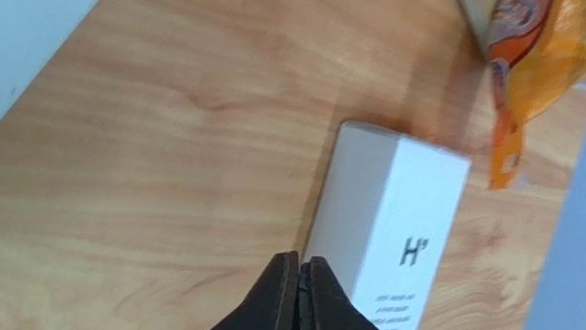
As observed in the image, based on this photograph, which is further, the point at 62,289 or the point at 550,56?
the point at 550,56

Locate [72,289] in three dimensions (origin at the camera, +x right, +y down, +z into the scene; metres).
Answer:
(-0.069, 0.039, 0.192)

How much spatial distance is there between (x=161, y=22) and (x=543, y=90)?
16.8cm

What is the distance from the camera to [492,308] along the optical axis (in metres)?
0.43

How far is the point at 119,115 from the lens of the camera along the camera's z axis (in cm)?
19.0

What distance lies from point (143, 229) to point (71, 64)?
0.195ft

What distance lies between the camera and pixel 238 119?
22.3cm

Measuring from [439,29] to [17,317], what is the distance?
219 mm

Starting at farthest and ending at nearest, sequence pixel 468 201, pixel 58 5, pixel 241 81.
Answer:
pixel 468 201 > pixel 241 81 > pixel 58 5

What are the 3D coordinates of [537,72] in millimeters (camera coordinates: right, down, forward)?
(108, -41, 272)

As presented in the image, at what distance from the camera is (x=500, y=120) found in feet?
0.95

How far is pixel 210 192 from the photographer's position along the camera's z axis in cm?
22.2

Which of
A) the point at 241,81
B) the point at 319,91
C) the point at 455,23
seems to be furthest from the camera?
the point at 455,23

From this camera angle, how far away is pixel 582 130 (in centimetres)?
45.6

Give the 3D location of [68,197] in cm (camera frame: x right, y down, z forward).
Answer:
(-6.7, 1.0, 18.4)

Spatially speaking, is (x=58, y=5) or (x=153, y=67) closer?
(x=58, y=5)

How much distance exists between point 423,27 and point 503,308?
0.805 feet

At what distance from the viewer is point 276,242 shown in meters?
0.25

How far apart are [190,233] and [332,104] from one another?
0.08 m

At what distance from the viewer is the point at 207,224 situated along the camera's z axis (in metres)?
0.23

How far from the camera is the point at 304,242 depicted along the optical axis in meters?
0.27

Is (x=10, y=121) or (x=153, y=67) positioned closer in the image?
(x=10, y=121)

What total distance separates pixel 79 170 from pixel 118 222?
23 mm
